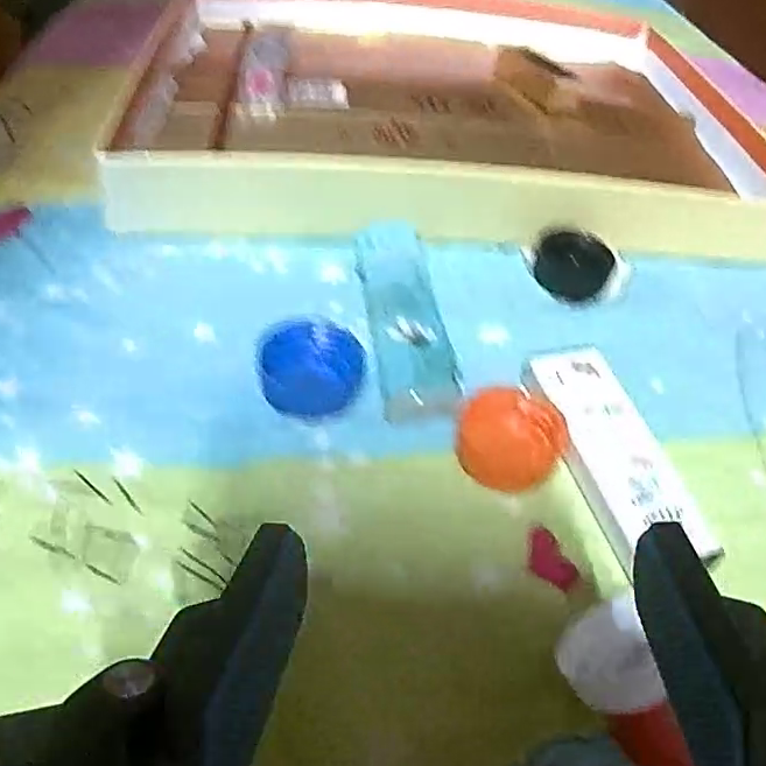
Which one, the blue cap located at x=309, y=364 or the orange cap located at x=511, y=438, is not the leftmost of the two?
=> the orange cap
Would pulling the black cap located at x=575, y=265 to the right bring it closer to the centre of the photo?
=> no
In which direction, right or left, would the black cap located at x=575, y=265 travel across the frame if it were brought toward the middle?
=> left
If the image were flipped so that left becomes right, which side of the orange cap located at x=511, y=438 would the blue cap located at x=309, y=364 be on, left or right?
=> right
